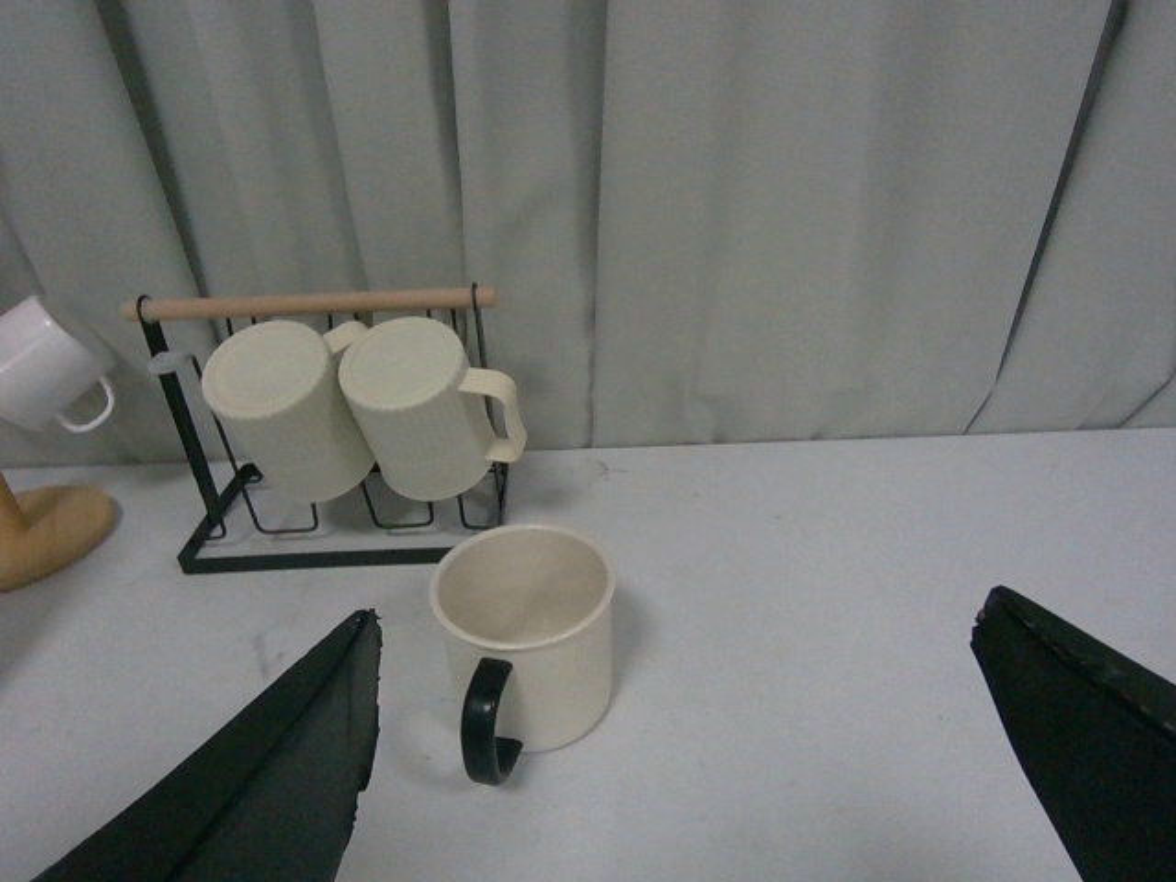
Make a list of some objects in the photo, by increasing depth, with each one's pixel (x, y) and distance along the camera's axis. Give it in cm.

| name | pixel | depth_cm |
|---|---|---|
| white cup | [412, 388] | 41.7 |
| white cup | [272, 386] | 41.8 |
| white cup | [522, 612] | 44.3 |
| white cup | [45, 366] | 46.5 |
| black metal rack | [463, 315] | 48.5 |
| gray curtain | [691, 221] | 50.5 |
| wooden mug stand | [45, 530] | 53.9 |

